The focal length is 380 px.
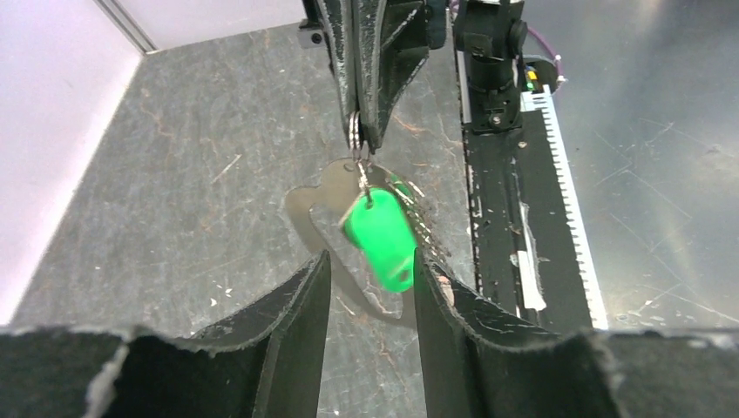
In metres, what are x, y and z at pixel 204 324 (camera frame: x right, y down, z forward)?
(-0.229, 0.153, 0.501)

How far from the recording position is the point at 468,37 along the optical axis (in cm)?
47.9

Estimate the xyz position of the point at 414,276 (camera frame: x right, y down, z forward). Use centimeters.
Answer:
(1.4, 2.4, 13.7)

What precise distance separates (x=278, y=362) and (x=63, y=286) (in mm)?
710

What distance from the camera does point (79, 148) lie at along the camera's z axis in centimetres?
73.2

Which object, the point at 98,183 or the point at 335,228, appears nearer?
the point at 335,228

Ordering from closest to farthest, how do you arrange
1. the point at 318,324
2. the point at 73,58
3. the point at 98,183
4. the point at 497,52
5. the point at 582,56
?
the point at 318,324
the point at 497,52
the point at 582,56
the point at 98,183
the point at 73,58

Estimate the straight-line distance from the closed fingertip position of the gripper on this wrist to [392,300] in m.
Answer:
0.325

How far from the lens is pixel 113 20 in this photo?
830 millimetres

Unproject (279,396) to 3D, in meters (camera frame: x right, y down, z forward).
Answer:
(-0.018, 0.035, 0.070)

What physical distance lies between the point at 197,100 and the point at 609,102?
719 mm

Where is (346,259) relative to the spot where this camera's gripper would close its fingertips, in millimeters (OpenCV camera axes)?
(-37, 47, 352)

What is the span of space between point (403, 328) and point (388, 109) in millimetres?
340

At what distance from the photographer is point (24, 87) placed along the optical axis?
0.653 m

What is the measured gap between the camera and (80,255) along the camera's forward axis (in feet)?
2.006

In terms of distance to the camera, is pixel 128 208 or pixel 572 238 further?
pixel 128 208

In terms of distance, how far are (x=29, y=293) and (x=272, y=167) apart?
1.432 ft

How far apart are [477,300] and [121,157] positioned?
80.8 cm

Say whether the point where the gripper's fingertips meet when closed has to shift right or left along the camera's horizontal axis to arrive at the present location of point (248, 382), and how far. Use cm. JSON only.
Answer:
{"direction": "left", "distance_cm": 1.6}

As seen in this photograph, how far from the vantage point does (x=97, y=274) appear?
0.583m

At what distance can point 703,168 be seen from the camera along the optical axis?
45.1 centimetres

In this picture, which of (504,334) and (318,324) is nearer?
(504,334)

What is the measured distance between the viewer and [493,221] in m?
0.479

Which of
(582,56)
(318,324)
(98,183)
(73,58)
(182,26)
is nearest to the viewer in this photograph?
(318,324)

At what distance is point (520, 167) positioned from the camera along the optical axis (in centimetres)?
50.6

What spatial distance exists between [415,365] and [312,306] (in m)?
0.353

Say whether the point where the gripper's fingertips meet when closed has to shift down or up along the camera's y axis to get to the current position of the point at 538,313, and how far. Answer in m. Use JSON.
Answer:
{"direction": "down", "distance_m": 0.096}
